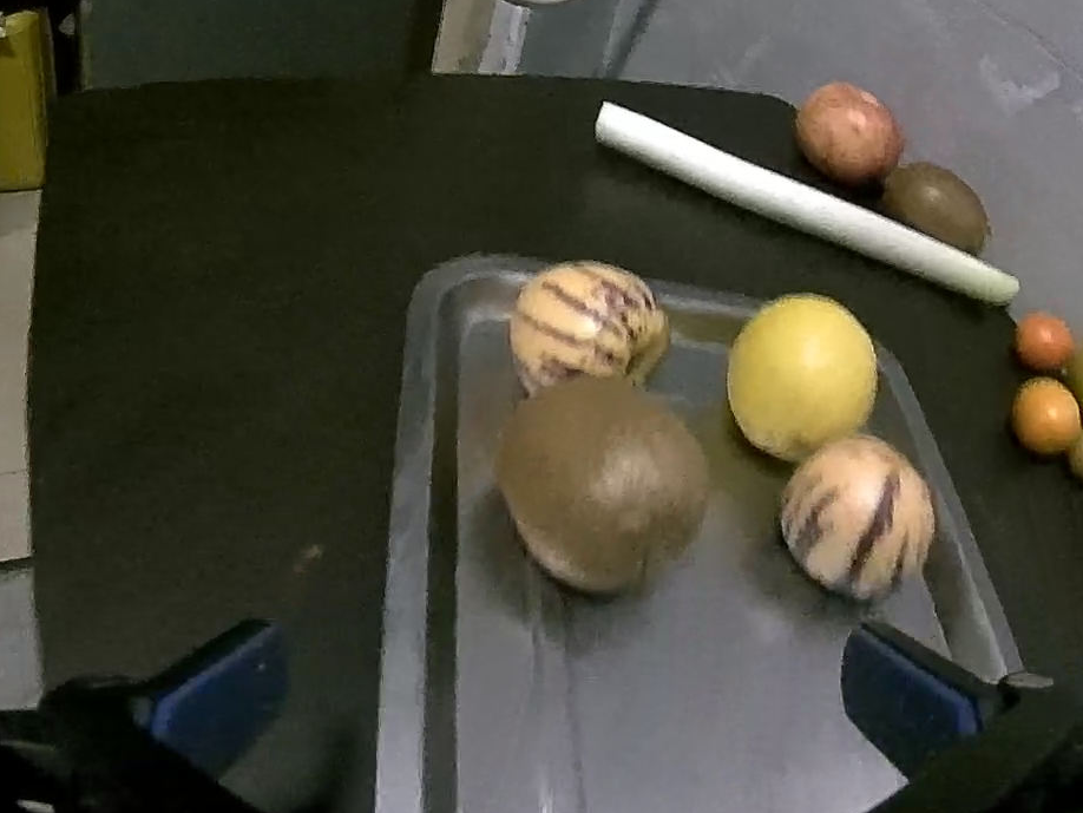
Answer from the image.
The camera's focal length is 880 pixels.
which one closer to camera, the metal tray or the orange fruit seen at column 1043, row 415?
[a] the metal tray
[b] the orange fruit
a
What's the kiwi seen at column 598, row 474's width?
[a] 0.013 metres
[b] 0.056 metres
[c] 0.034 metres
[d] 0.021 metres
b
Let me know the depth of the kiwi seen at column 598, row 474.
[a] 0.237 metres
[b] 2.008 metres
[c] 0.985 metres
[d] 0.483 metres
a
